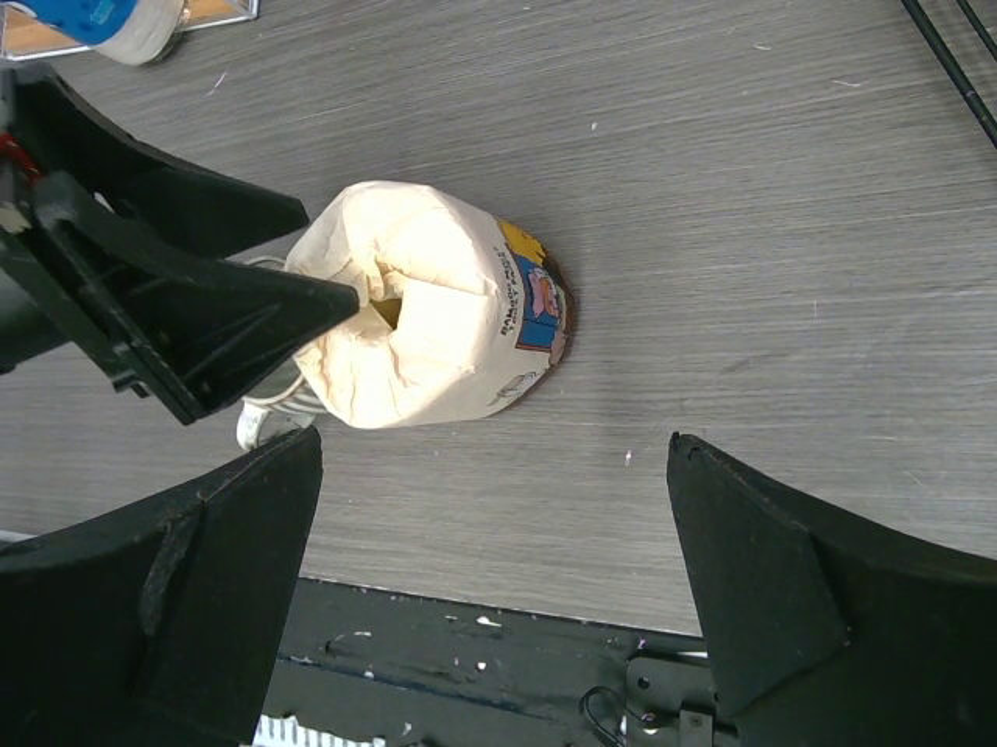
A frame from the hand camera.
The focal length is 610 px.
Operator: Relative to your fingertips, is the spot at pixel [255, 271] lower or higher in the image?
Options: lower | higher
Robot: higher
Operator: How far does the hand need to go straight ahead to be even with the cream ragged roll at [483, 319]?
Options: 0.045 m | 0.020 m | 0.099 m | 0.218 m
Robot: 0.099 m
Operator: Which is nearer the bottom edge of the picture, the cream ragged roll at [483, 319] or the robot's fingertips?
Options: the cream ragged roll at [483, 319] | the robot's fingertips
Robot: the robot's fingertips
